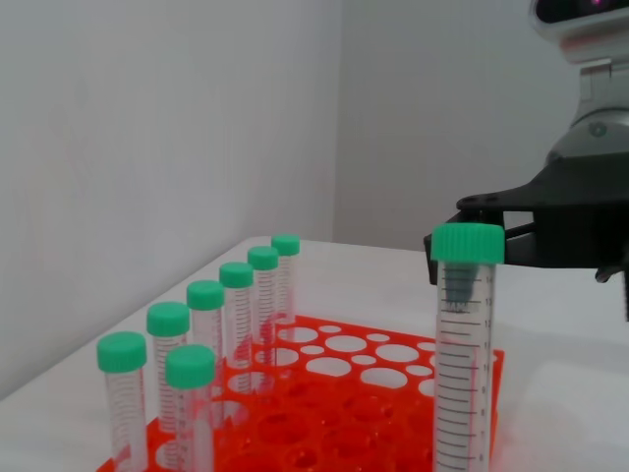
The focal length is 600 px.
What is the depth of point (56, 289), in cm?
48.8
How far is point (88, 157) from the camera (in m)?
0.511
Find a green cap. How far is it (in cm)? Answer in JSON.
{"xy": [121, 351], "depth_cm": 26.3}
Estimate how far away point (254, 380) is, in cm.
37.3
